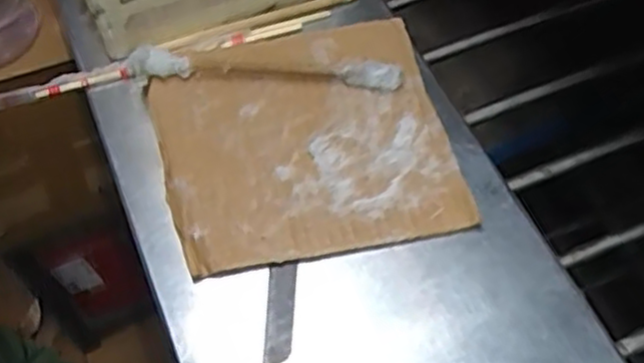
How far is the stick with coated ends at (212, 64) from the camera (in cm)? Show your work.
Endpoints: (125, 62), (403, 76)
Real span ≈ 19.3 cm
Apparent span = sqrt((403 - 125)^2 + (76 - 62)^2) = 278 px
Focal length ≈ 720 px
Distance = focal length * real span / apparent span = 720 * 19.3 / 278 = 50.0 cm
